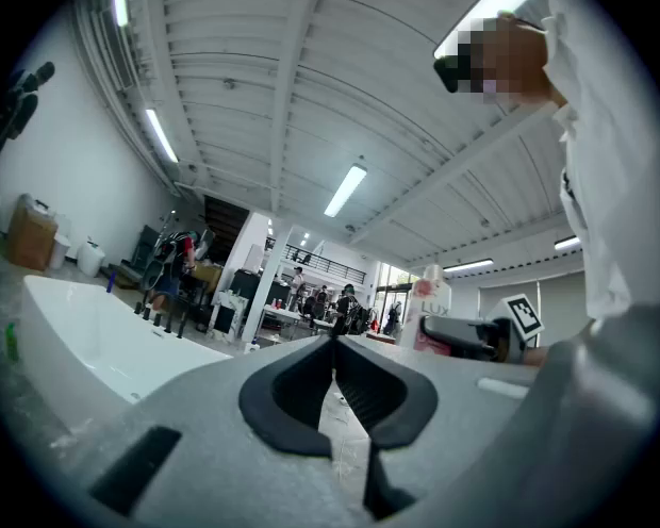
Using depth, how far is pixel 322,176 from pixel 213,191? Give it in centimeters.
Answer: Somewhere around 268.7 cm.
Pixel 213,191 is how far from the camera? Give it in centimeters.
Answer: That's 303.7 cm.
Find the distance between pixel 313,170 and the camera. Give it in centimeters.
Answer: 222.8 cm, roughly.
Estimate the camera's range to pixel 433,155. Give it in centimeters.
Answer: Roughly 141.9 cm from the viewpoint.
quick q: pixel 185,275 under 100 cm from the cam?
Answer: no
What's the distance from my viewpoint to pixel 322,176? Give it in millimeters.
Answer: Its depth is about 2298 mm.
